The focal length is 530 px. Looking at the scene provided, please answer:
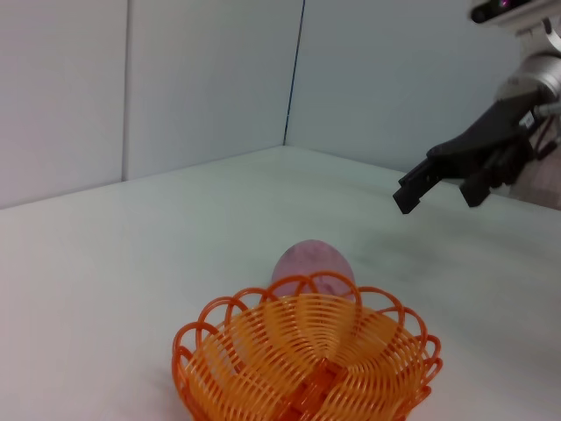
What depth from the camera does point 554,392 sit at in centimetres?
34.7

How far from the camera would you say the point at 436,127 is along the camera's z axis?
857 millimetres

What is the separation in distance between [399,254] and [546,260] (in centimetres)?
17.0

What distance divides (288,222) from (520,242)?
0.890 feet

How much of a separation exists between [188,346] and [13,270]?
0.533 ft

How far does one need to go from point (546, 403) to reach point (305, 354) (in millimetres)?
153

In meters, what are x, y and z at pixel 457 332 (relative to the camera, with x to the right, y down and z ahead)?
(0.137, 0.090, 0.404)

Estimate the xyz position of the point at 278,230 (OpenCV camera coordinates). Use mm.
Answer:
(4, 18, 556)

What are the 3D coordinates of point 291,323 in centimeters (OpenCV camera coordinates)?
(1.1, 7.1, 34.3)

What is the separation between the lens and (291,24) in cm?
87.0

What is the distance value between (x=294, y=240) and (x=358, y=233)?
8.2cm

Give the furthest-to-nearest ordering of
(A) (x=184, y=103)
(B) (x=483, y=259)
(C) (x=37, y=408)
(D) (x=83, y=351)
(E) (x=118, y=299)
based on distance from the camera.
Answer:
(A) (x=184, y=103) → (B) (x=483, y=259) → (E) (x=118, y=299) → (D) (x=83, y=351) → (C) (x=37, y=408)

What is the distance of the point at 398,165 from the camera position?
89.8 cm

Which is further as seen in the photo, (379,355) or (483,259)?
(483,259)

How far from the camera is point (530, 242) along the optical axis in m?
0.626

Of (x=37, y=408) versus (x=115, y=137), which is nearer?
(x=37, y=408)

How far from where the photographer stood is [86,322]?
0.354m

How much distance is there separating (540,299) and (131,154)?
465 mm

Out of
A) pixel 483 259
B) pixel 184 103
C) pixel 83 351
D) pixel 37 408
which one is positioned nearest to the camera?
pixel 37 408

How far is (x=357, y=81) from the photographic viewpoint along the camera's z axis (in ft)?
2.915

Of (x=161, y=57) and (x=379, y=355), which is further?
(x=161, y=57)

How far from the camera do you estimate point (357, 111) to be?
2.960ft

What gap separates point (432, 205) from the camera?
72.1 cm
